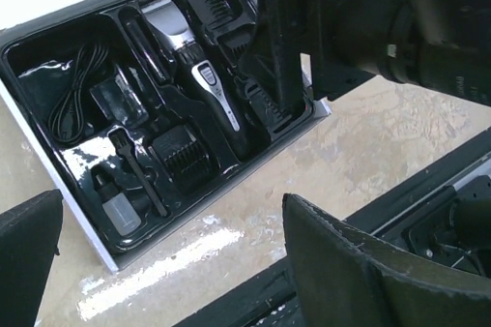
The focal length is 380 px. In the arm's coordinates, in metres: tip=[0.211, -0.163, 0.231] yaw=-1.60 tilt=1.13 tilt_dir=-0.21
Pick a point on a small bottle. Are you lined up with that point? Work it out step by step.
Small bottle: pixel (120, 210)
Where the gripper would land if lowered straight down: (106, 217)
Gap right in the image ~ 0.011 m
Gap up in the image ~ 0.005 m
Image right, in the arm's axes = (cos(yaw), sin(yaw)) = (cos(-1.60), sin(-1.60)) = (-0.029, -1.000)
Image up, in the arm's axes = (-sin(yaw), cos(yaw)) = (1.000, -0.029)
Move = gap right * image right + gap up * image up = 0.011 * (-0.029, -1.000) + 0.005 * (1.000, -0.029) = (0.005, -0.011) m
Goal = tip + move = (0.211, -0.163) + (0.005, -0.011) = (0.216, -0.174) m
Distance to move = sqrt(0.005**2 + (-0.011)**2) = 0.012 m
Lined up (within 0.02 m)? 0.012 < 0.02, so yes
